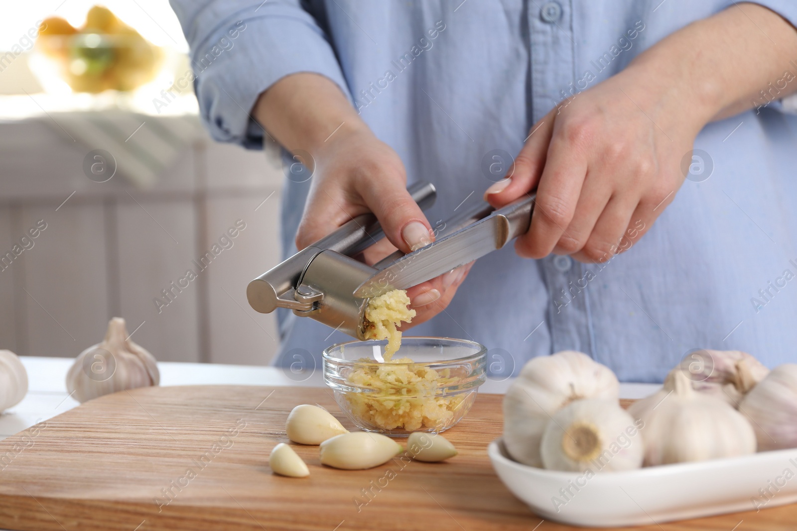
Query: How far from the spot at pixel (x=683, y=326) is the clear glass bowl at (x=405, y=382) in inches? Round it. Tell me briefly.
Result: approx 8 in
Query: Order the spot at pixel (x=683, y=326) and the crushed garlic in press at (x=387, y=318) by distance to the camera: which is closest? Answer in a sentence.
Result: The crushed garlic in press at (x=387, y=318) is nearer the lens.
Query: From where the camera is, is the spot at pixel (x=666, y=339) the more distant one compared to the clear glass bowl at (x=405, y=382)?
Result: Yes.
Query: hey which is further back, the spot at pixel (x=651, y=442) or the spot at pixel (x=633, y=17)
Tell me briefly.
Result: the spot at pixel (x=633, y=17)
